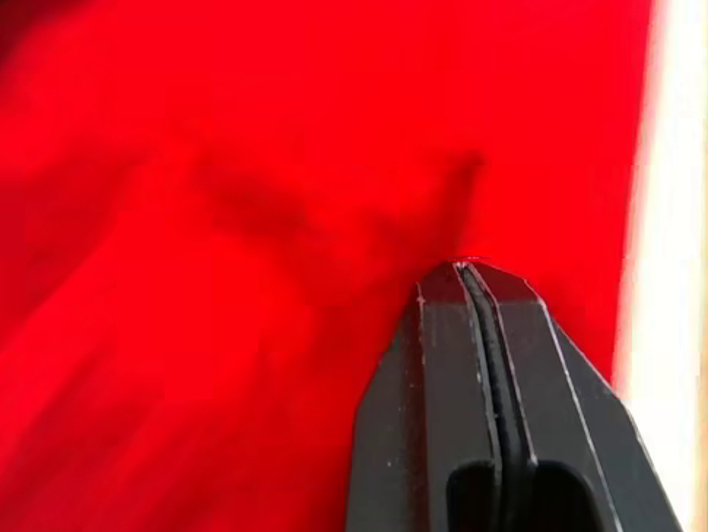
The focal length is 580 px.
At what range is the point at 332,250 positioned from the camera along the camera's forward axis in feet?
0.34

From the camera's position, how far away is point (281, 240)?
106 millimetres

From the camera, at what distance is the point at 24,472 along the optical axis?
0.324ft

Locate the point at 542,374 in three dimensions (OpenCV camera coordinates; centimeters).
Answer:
(2.1, 1.2, 6.4)

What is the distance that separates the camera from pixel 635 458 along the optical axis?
57mm

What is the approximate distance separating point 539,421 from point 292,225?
0.06 meters

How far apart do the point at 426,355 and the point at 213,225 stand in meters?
0.06

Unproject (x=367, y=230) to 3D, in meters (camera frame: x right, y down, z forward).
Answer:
(0.002, -0.006, 0.102)

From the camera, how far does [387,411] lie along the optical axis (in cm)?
6.4

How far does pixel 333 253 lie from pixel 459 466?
0.05 metres

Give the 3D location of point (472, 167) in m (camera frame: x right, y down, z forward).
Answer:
(0.021, -0.018, 0.102)

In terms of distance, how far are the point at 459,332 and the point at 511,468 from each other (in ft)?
0.06

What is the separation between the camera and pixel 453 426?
61 mm

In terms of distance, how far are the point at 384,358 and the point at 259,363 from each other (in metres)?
0.04

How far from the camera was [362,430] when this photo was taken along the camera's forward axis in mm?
63

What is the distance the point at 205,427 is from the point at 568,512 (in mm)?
59

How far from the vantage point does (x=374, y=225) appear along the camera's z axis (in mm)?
101

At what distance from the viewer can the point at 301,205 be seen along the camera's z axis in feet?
0.35
